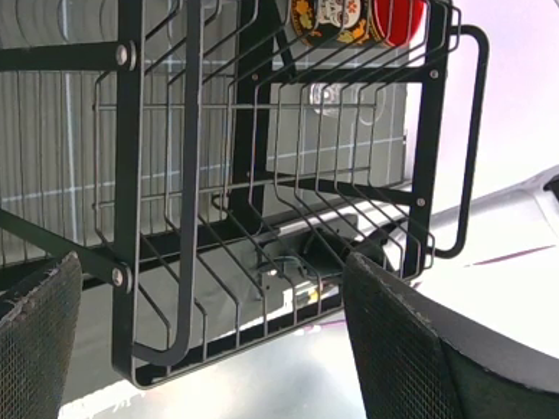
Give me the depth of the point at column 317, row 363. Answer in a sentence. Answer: That's 0.823 m.
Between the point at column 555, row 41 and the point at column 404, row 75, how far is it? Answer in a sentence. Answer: The distance is about 0.487 m.
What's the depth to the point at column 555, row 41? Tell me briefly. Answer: 0.798 m from the camera.
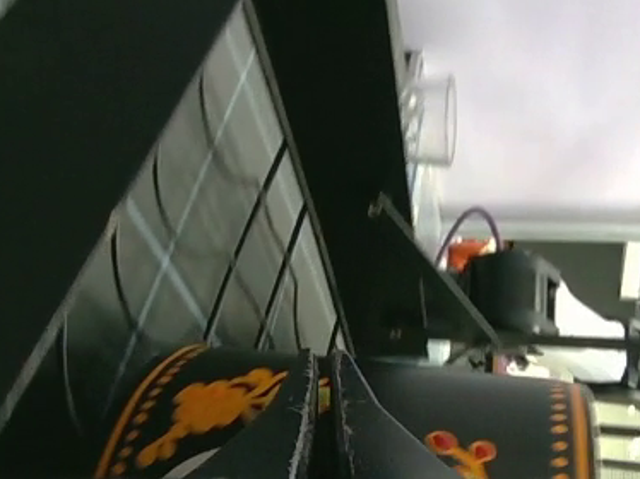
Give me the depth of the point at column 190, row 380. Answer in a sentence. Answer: That's 0.189 m.
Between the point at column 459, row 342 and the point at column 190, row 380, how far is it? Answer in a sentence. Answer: The distance is about 0.205 m.
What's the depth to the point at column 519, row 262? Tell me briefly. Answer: 0.570 m from the camera.
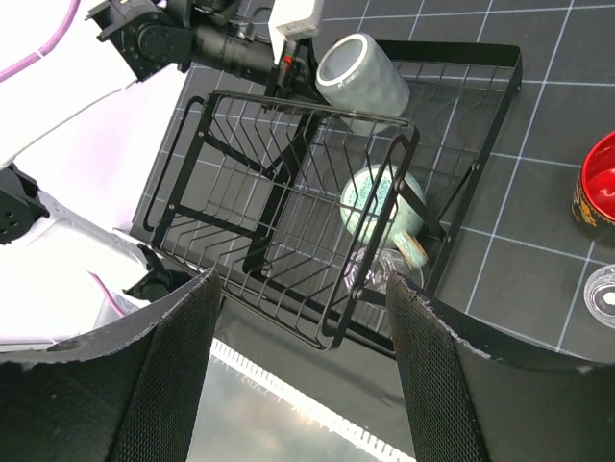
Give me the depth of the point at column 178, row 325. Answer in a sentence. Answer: That's 0.098 m.
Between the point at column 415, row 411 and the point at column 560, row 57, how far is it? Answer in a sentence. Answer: The distance is about 0.567 m.
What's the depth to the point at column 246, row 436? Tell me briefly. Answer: 0.603 m from the camera.
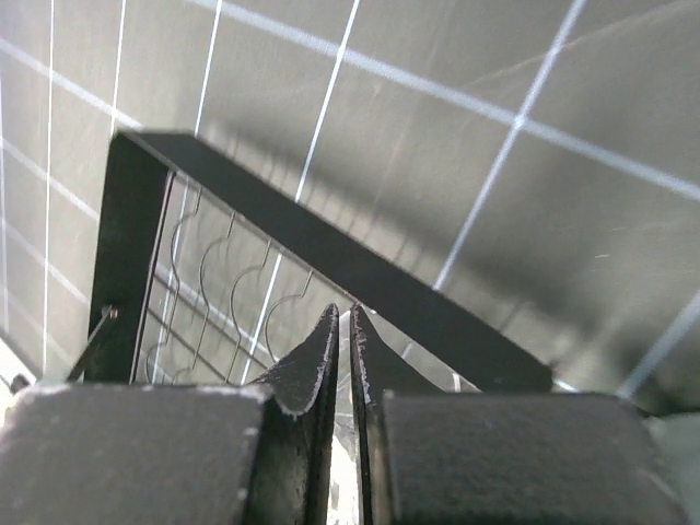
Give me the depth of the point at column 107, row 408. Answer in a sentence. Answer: That's 0.033 m.
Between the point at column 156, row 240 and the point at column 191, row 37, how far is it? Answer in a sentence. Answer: The distance is about 0.150 m.
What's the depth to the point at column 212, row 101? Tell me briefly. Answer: 0.304 m from the camera.
